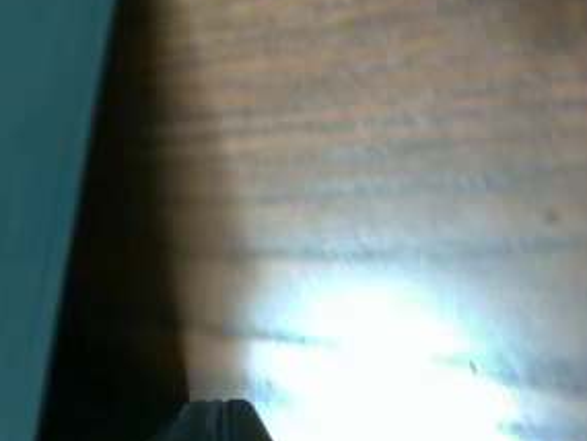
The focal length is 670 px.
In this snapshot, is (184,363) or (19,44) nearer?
(19,44)

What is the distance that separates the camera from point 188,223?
0.204 metres

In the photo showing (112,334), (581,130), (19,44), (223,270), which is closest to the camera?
(581,130)

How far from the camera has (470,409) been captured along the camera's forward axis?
0.186 meters

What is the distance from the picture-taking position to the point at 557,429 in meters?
0.179

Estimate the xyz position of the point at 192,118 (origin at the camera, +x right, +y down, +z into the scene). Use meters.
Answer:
(-0.030, -0.030, 0.194)

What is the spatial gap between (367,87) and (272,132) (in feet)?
0.096

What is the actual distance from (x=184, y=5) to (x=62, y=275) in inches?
3.29

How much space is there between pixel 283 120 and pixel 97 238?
0.078 metres

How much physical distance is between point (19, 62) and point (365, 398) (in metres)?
0.137

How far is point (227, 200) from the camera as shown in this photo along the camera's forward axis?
0.197 metres

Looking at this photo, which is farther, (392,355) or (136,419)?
(136,419)

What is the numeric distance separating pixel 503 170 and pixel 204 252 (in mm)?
88

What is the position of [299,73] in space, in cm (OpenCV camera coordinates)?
(0.1, -3.9, 18.0)

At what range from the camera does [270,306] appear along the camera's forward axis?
0.658ft

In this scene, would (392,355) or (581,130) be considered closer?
(581,130)

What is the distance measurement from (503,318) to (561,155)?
43mm

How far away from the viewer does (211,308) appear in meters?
0.208

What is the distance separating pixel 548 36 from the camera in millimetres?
157

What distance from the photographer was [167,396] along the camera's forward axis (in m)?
0.223

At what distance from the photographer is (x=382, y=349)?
191mm

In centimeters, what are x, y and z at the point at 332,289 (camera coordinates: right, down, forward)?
(1.0, 1.9, 19.2)

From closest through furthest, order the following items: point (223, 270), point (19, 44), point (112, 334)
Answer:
1. point (19, 44)
2. point (223, 270)
3. point (112, 334)
